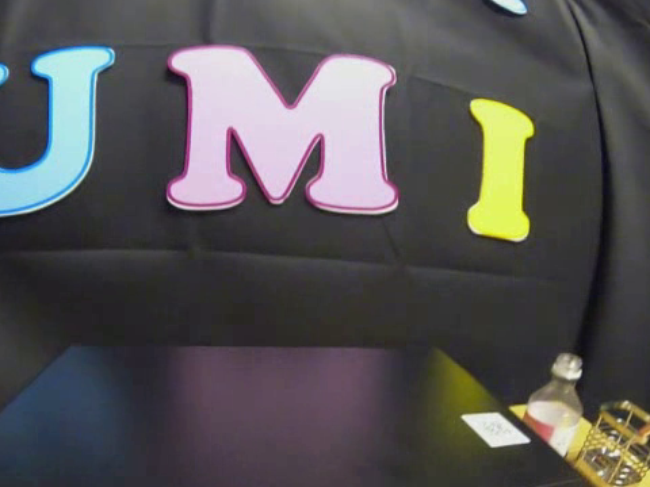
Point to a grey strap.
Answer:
no grey strap in view
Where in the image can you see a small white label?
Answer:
[494, 428]
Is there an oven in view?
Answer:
no
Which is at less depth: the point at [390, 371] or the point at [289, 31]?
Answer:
the point at [390, 371]
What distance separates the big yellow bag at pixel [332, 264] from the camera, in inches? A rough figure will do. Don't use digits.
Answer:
not in this picture
